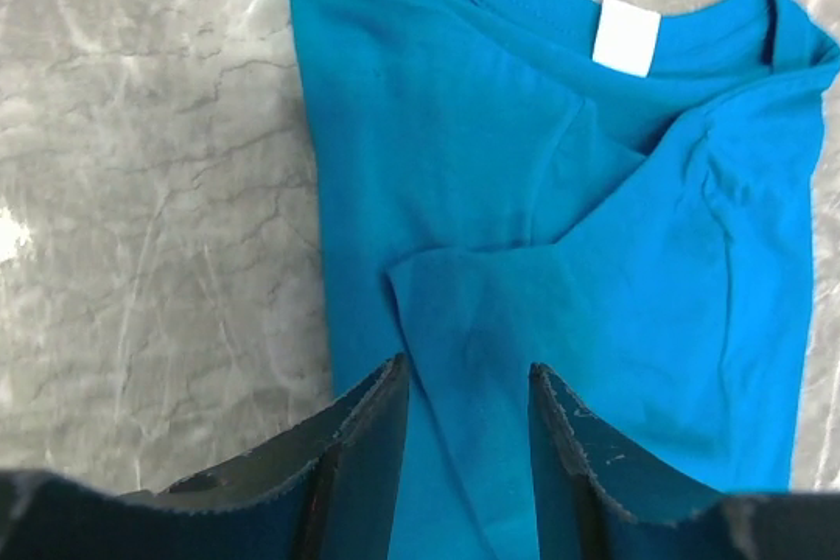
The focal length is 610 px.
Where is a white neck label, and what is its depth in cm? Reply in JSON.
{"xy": [629, 36], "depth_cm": 20.5}
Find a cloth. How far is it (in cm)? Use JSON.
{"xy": [618, 238], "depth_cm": 20.9}
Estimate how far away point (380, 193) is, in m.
0.166
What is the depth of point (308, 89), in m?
0.154
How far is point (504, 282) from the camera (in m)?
0.186
